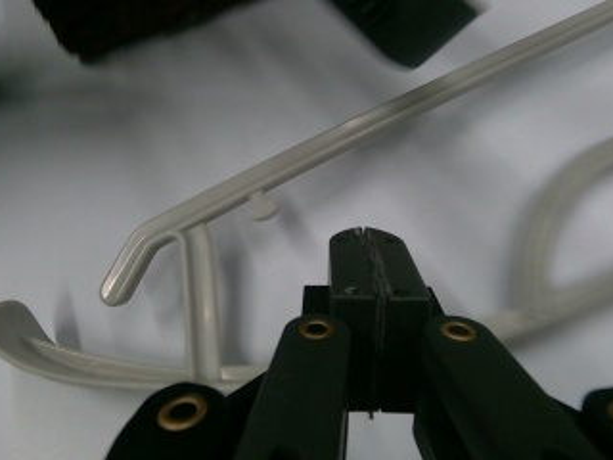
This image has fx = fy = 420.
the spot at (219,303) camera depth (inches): 6
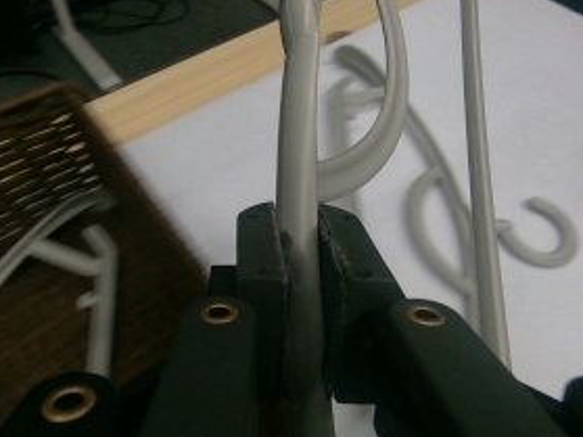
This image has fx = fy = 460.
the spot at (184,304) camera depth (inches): 12
